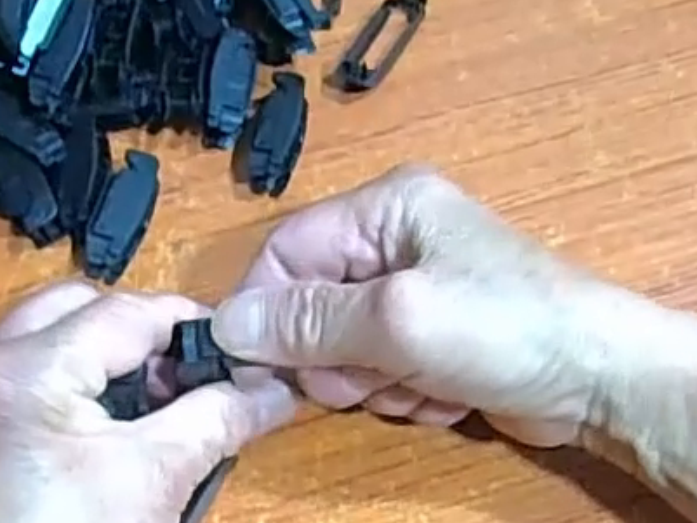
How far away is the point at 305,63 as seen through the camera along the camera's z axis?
41.7cm

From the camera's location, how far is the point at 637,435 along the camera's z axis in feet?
0.90

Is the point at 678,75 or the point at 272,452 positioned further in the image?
the point at 678,75

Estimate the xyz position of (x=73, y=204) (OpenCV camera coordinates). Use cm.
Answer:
(-10.0, -2.1, 36.9)

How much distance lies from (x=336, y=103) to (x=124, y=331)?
15.6cm

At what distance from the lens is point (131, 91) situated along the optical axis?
0.40m

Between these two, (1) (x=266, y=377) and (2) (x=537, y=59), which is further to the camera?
(2) (x=537, y=59)

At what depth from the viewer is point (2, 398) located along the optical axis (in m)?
0.26

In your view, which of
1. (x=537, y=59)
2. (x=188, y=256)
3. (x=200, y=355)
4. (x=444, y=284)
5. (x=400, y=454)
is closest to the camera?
(x=444, y=284)

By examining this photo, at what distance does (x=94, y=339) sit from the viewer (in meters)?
0.28

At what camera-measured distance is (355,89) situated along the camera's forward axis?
0.41 m

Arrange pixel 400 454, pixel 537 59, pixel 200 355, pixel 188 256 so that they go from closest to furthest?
pixel 200 355 → pixel 400 454 → pixel 188 256 → pixel 537 59

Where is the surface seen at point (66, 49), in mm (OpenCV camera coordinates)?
(-106, -79, 382)

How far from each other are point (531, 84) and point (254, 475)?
0.629 ft

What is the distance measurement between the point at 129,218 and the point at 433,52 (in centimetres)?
14.4

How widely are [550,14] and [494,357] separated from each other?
0.695 feet

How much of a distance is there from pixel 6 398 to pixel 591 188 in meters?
0.23

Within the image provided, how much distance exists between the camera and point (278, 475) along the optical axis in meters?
0.33

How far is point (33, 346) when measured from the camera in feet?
0.89

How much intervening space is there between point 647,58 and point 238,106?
16.6 cm

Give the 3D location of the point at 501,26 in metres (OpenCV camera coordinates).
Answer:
(0.064, -0.098, 0.425)

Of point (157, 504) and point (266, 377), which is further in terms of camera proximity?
point (266, 377)

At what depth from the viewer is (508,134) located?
15.67 inches
